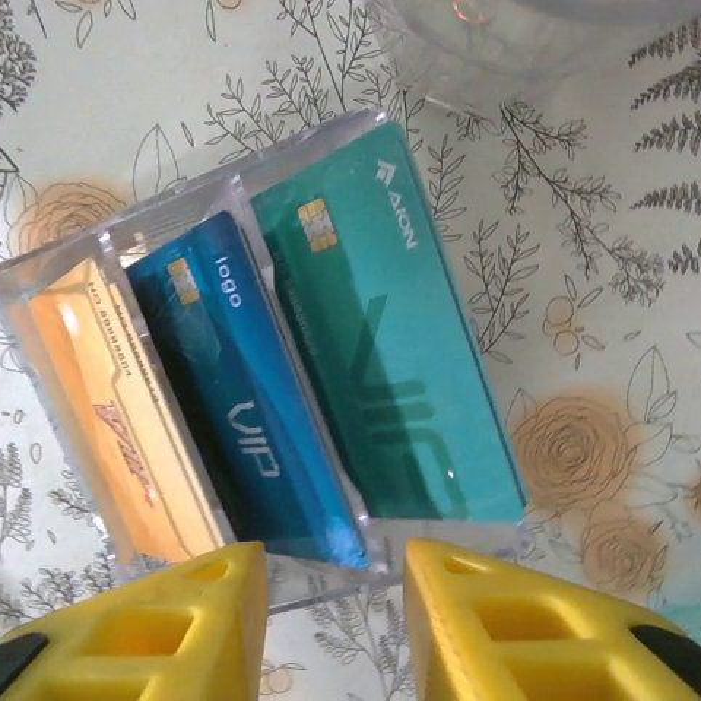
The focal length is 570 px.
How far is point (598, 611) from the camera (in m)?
0.07
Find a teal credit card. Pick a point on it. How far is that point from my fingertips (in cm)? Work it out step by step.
Where the fingertips would meet: pixel (337, 567), depth ≈ 9.3 cm
Teal credit card: pixel (362, 278), depth ≈ 12.5 cm
Forward = object depth - fingertip depth = 12.5 - 9.3 = 3.2 cm
Right of the fingertips ≈ 0.6 cm
Down from the fingertips ≈ -5.1 cm
Total distance = sqrt(forward^2 + right^2 + down^2) = sqrt(3.2^2 + 0.6^2 + (-5.1)^2) = 6.1 cm
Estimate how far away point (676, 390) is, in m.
0.19
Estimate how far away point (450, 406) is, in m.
0.12
